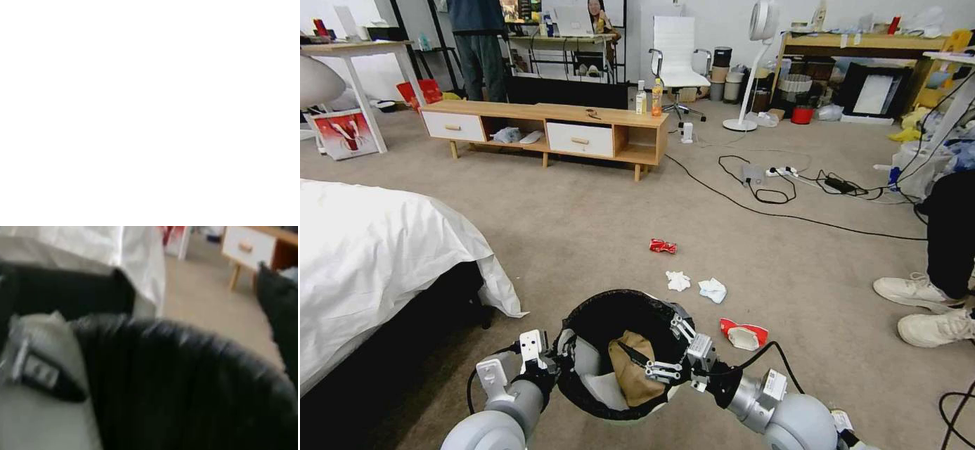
Of the pair the black liner located at (194,413) and the point at (141,242), the one farther out is the point at (141,242).
The distance between the camera and the point at (9,362) comes out to 9 inches.
The camera sees the point at (167,405) at a depth of 11 inches.
In this image, the depth of the point at (110,407) is roughly 11 inches.
Out of the point at (207,247) and the point at (286,254), closest to the camera is the point at (286,254).
Relative to the camera, the point at (57,354) sits at a depth of 10 inches.
